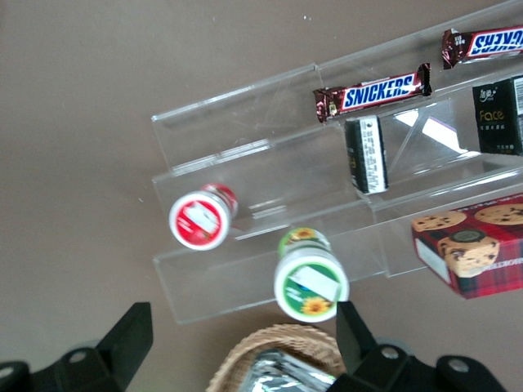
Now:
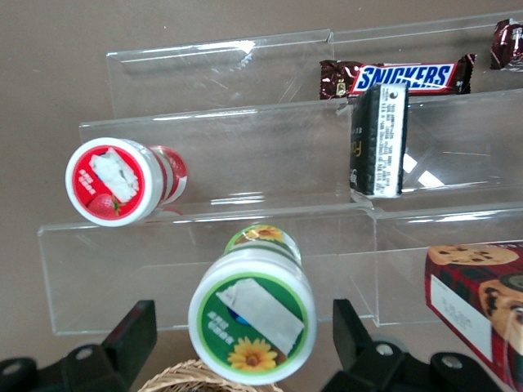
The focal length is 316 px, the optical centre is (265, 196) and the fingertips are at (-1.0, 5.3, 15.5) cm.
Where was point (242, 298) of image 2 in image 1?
[303, 277]
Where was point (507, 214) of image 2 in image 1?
[461, 187]
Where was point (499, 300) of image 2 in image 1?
[446, 250]
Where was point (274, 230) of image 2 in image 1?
[308, 230]
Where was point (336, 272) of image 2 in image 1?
[354, 248]
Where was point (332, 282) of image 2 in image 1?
[353, 255]
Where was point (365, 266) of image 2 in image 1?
[372, 240]
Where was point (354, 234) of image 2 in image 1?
[361, 221]
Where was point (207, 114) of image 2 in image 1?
[240, 153]
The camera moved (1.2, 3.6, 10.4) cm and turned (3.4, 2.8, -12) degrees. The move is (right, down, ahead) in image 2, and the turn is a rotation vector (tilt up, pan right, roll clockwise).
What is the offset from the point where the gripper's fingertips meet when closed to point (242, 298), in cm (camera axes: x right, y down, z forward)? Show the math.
Same point in image 1: (303, 277)
Lens distortion: small
With the camera's turn undone = (303, 277) rotated by (-3.4, -2.8, 12) degrees = (268, 302)
Disparity in x = 268 - 242 = 26 px
Pixels from centre = 268 - 265 = 3 px
Depth = (focal length * move right - pixels from centre * move ahead) / disparity = (316 * 1.2 - 3 * 10.4) / 26 = (379.2 - 31.2) / 26 = 348 / 26 = 13.4 cm
Right of the camera = (x - centre x) * depth / focal length = (242 - 265) * 13.4 / 316 = -1.0 cm
Down from the camera = (y - centre y) * depth / focal length = (298 - 196) * 13.4 / 316 = 4.3 cm
Offset = (right, down, depth) - fingertips = (-1.0, 4.3, 13.4) - (-1.0, 5.3, 15.5) = (0.0, -1.0, -2.1) cm
If I closed now, would that point be between the fingertips? maybe
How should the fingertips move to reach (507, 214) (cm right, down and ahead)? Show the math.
Same point in image 1: (461, 187)
Lens distortion: small
With the camera's turn undone = (461, 187) rotated by (-3.4, -2.8, 12) degrees = (437, 244)
Disparity in x = 437 - 507 = -70 px
Pixels from centre = 437 - 265 = 172 px
Depth = (focal length * move right - pixels from centre * move ahead) / disparity = (316 * 1.2 - 172 * 10.4) / (-70) = (379.2 - 1788.8) / (-70) = -1409.6 / (-70) = 20.1 cm
Right of the camera: about 15.6 cm
Down from the camera: about 1.2 cm
Offset = (right, down, depth) - fingertips = (15.6, 1.2, 20.1) - (-1.0, 5.3, 15.5) = (16.6, -4.1, 4.6) cm
If I closed now, would that point be between the fingertips? no
